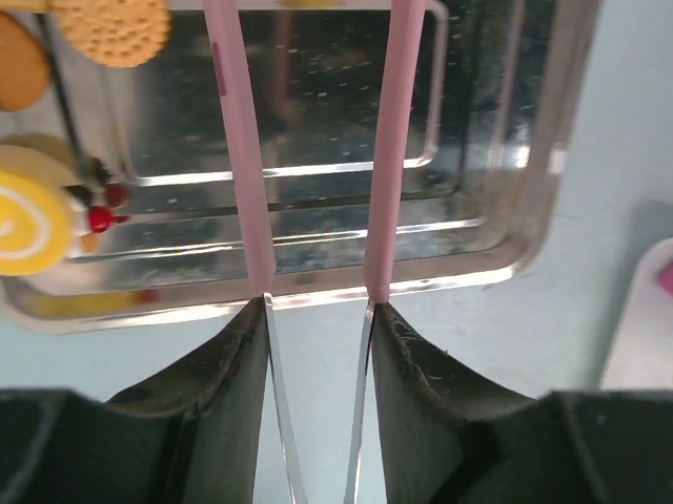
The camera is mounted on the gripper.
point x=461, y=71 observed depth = 25.9 centimetres
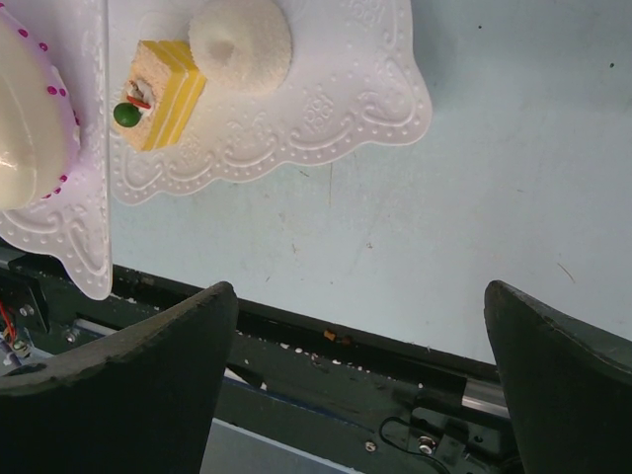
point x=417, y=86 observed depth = 20.8 centimetres
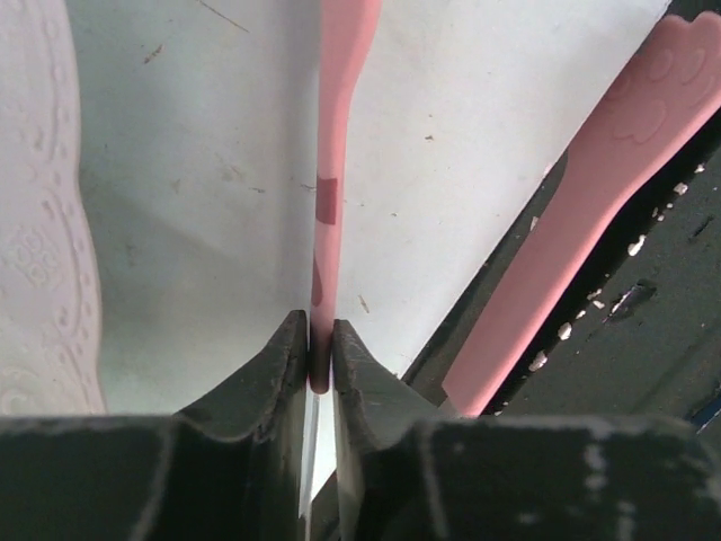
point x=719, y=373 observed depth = 16.7 centimetres
